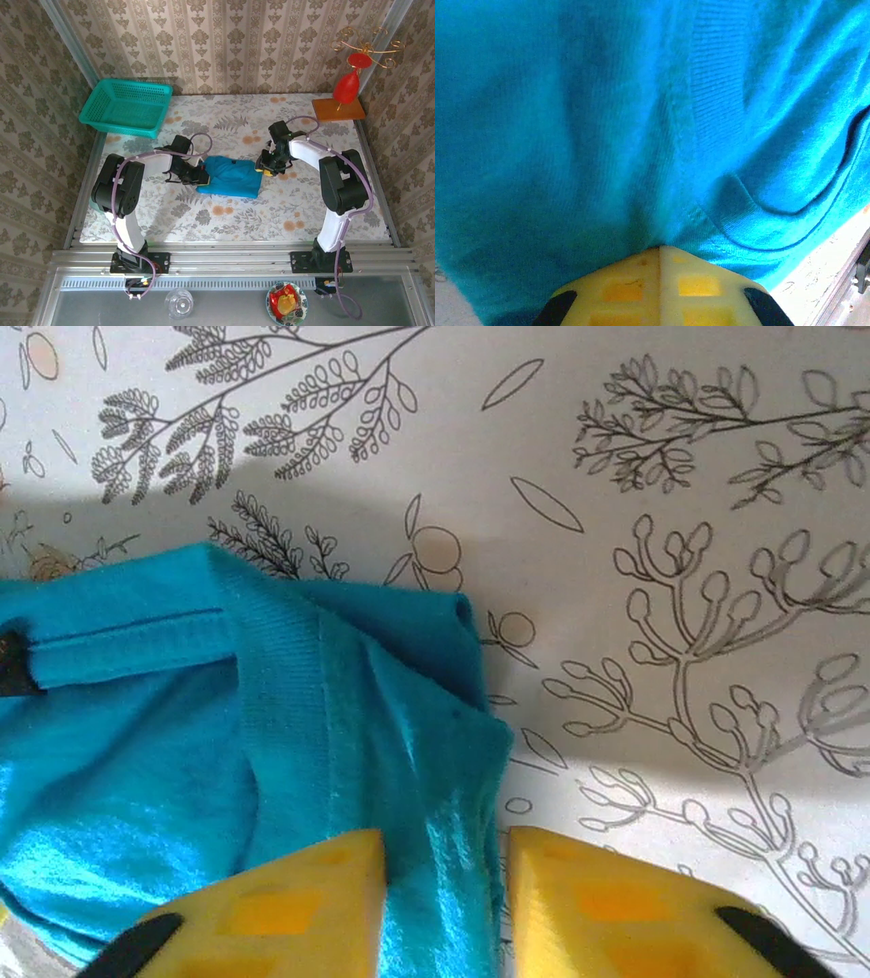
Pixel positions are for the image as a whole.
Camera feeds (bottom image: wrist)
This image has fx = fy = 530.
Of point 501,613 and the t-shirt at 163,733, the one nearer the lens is point 501,613.
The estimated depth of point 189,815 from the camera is 11.8 cm.
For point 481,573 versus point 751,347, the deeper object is point 481,573.
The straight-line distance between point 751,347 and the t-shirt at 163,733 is 12.6 cm.
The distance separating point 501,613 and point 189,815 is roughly 8.3 cm.
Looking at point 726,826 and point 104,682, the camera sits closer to point 726,826.
